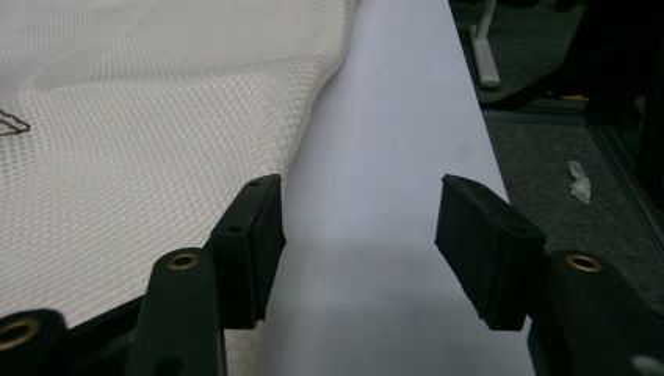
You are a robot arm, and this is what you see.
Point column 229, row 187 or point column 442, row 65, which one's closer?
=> point column 229, row 187
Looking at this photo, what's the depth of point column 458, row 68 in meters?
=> ~0.223 m
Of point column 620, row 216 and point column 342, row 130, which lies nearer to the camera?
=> point column 342, row 130
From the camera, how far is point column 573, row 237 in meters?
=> ~0.887 m
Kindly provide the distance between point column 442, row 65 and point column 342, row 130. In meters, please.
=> ~0.093 m
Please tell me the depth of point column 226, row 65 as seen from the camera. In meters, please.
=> ~0.236 m
